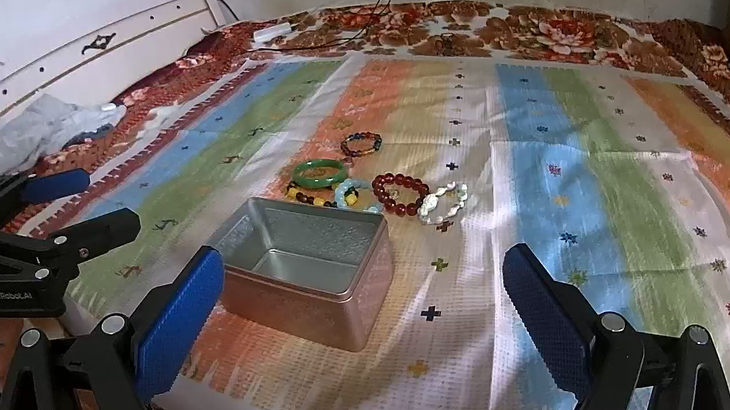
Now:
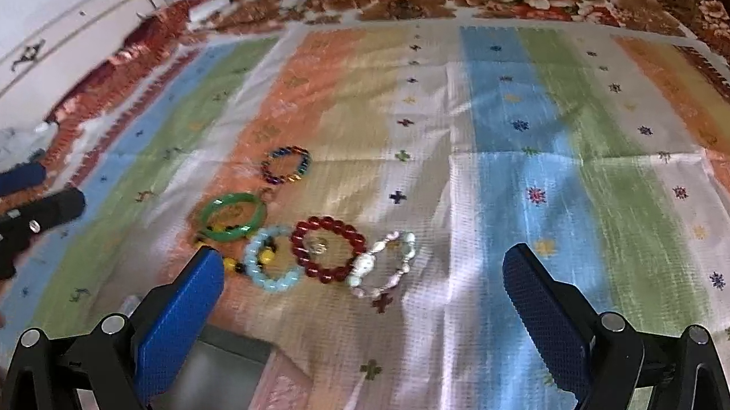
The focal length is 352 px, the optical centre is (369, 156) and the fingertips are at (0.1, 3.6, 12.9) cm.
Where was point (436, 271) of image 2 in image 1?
[484, 208]
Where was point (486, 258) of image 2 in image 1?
[518, 206]
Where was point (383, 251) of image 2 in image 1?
[444, 196]
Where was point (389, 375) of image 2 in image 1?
[454, 266]
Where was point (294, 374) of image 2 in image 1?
[380, 268]
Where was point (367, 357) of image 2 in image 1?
[436, 257]
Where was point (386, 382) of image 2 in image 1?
[452, 271]
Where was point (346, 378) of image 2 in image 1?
[420, 270]
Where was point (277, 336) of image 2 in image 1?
[363, 247]
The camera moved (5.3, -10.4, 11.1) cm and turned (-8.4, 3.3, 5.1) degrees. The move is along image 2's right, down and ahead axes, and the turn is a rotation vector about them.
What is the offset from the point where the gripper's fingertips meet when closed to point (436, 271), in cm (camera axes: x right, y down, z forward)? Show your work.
Same point in image 1: (484, 208)
Lens distortion: small
Without the rotation = (484, 208) rotated by (8.4, -3.3, -5.1) degrees = (463, 146)
Shift in y = 146 − 271 = -125 px
Pixels from centre = 146 − 156 = -10 px
Depth = (focal length × move down − pixels from centre × move ahead) ÷ shift = (352 × (-10.4) − (-10) × 11.1) ÷ (-125) = (-3660.8 − (-111)) ÷ (-125) = -3549.8 ÷ (-125) = 28.4 cm
Right of the camera ≈ 5.8 cm
Down from the camera ≈ 9.8 cm
From the fingertips = (right, down, depth) − fingertips = (5.8, 9.8, 28.4) − (0.1, 3.6, 12.9) = (5.7, 6.2, 15.5) cm
Would the fingertips close on that exact spot? no
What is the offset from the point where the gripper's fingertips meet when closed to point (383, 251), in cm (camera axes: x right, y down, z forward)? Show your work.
Same point in image 1: (444, 196)
Lens distortion: small
Without the rotation = (444, 196) rotated by (8.4, -3.3, -5.1) degrees = (424, 138)
Shift in y = 138 − 251 = -113 px
Pixels from centre = 138 − 156 = -18 px
Depth = (focal length × move down − pixels from centre × move ahead) ÷ shift = (352 × (-10.4) − (-18) × 11.1) ÷ (-113) = (-3660.8 − (-199.8)) ÷ (-113) = -3461 ÷ (-113) = 30.6 cm
Right of the camera ≈ 1.3 cm
Down from the camera ≈ 8.6 cm
From the fingertips = (right, down, depth) − fingertips = (1.3, 8.6, 30.6) − (0.1, 3.6, 12.9) = (1.2, 5.0, 17.7) cm
Would the fingertips close on that exact spot? no
